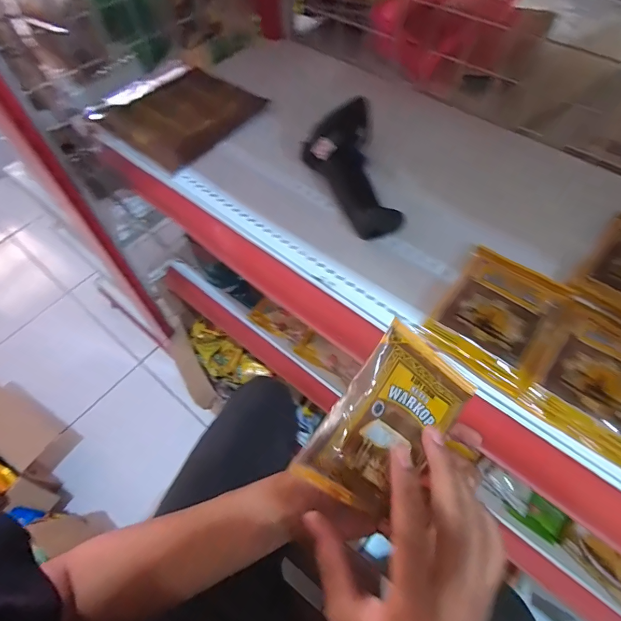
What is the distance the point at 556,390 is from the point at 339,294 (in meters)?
0.204

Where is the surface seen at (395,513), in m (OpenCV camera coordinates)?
(0.046, 0.110, 0.208)

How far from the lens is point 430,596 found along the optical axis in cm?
19.7

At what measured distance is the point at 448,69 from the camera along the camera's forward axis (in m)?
0.537

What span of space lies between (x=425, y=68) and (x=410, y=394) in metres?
0.497

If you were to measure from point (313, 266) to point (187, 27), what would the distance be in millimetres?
456

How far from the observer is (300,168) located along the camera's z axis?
46.6 cm

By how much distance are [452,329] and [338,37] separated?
1.708ft

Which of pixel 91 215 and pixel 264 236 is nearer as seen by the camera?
pixel 264 236

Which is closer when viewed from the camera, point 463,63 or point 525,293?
point 525,293

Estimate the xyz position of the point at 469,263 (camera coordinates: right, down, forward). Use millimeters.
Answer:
(156, -46, 375)

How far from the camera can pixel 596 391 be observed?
306 mm

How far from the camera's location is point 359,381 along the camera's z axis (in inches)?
10.22

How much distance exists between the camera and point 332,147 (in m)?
0.432

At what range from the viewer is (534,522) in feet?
1.667

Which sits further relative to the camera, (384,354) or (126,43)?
(126,43)

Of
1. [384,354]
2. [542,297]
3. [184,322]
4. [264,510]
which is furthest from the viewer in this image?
[184,322]

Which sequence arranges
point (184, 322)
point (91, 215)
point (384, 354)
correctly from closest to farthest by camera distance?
point (384, 354)
point (91, 215)
point (184, 322)

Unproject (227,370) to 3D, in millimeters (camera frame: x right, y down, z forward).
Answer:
(-181, 130, 834)

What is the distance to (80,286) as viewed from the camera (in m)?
1.324

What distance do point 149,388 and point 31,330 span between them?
46.9cm

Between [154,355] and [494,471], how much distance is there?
3.295 ft

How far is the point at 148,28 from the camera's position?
1.746ft
